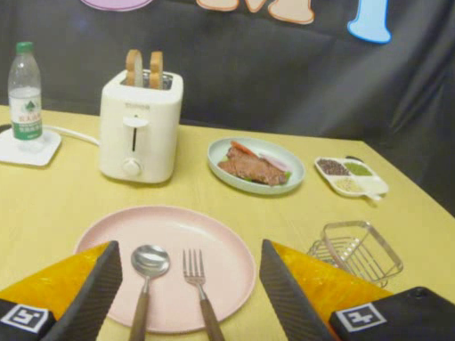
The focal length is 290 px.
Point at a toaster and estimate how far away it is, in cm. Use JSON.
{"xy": [141, 109], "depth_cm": 40.7}
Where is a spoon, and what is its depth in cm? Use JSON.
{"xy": [148, 256], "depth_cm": 30.8}
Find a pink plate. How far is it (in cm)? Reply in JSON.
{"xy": [172, 228], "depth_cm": 36.4}
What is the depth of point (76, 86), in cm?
80.1
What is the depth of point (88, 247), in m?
0.291
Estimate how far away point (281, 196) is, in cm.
51.6
